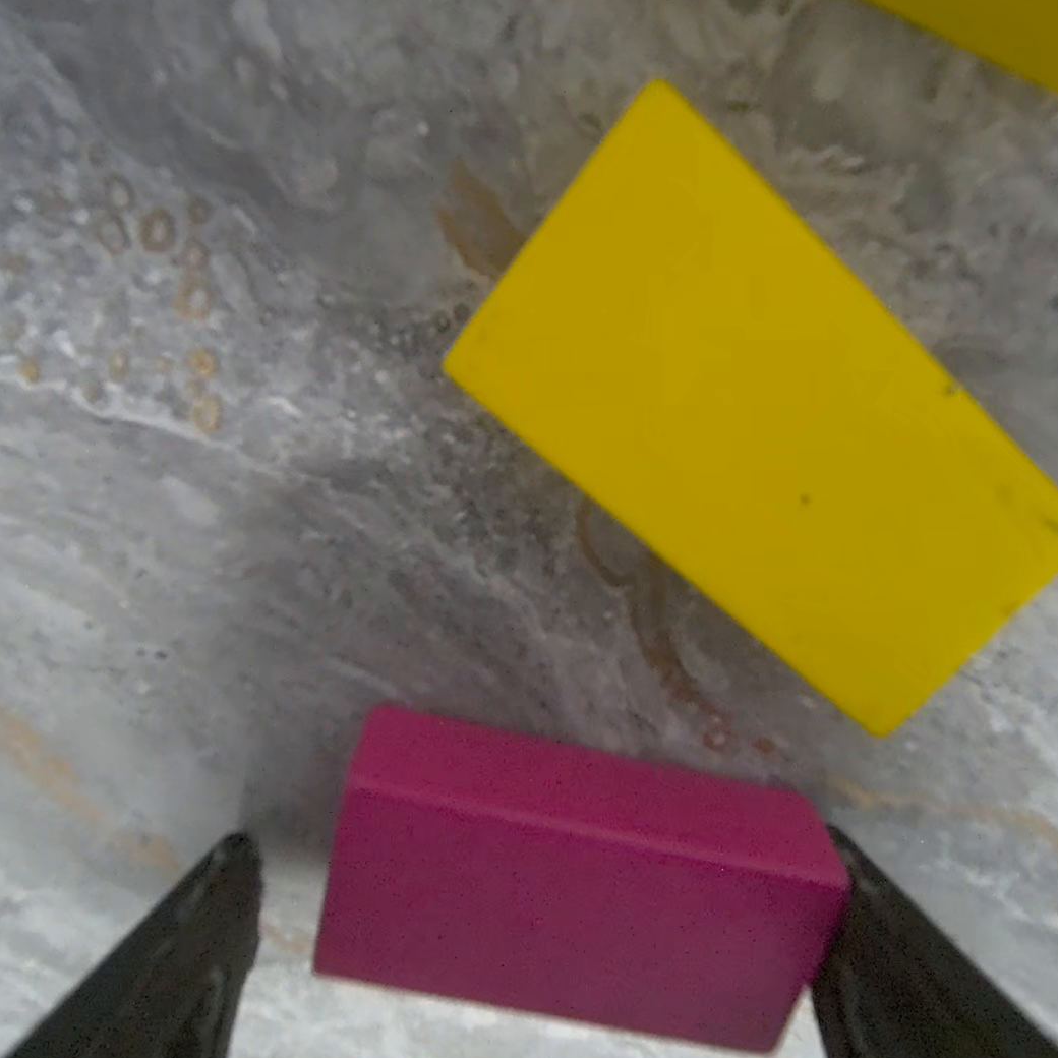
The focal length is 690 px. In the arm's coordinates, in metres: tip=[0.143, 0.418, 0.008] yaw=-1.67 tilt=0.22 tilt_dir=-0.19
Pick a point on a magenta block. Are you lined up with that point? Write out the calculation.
Magenta block: at (574, 899)
Where the gripper would land: (545, 872)
Error right in the picture ≈ 0.003 m
Error up in the picture ≈ 0.007 m (as if seen from straight overhead; perspective puts the point's pixel below the landing spot)
Picture right, in the arm's axes = (cos(yaw), sin(yaw)) = (cos(-1.67), sin(-1.67)) = (-0.099, -0.995)
Picture up, in the arm's axes = (-sin(yaw), cos(yaw)) = (0.995, -0.099)
Move = error right * picture right + error up * picture up = 0.003 * (-0.099, -0.995) + 0.007 * (0.995, -0.099) = (0.007, -0.004) m
New position = tip + move = (0.143, 0.418) + (0.007, -0.004) = (0.150, 0.414) m
Distance to move = sqrt(0.007^2 + (-0.004)^2) = 0.008 m
Lined up (within 0.02 m)? 0.008 < 0.02, so yes
